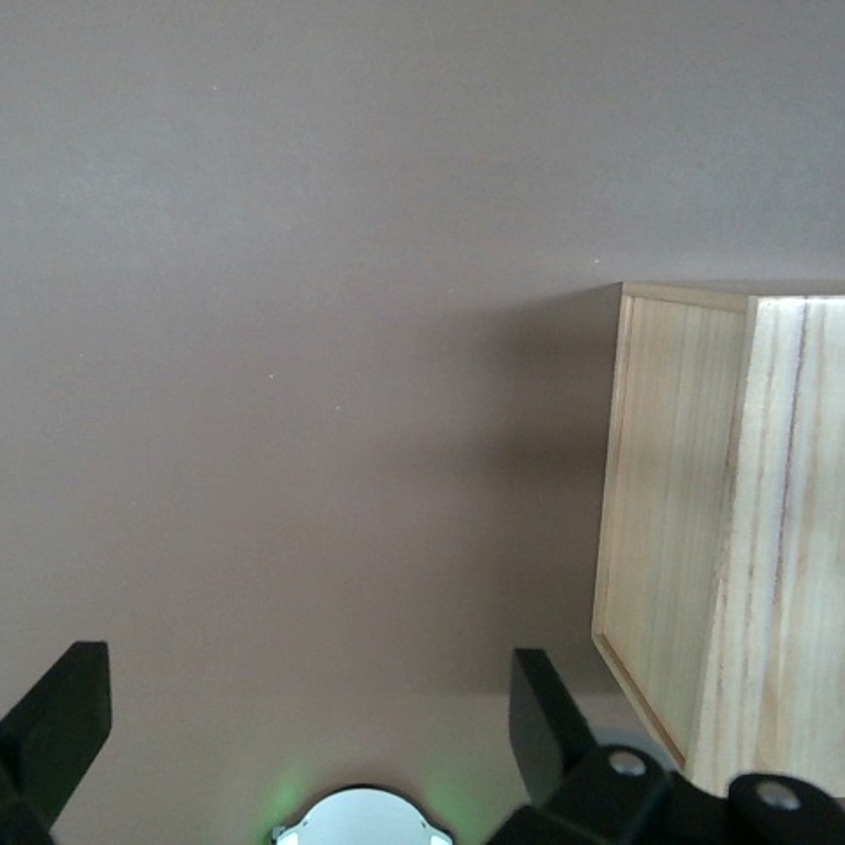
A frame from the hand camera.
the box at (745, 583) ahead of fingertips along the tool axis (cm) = 26.2
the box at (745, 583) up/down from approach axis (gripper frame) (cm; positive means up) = -5.9
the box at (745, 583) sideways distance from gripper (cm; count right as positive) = 25.9
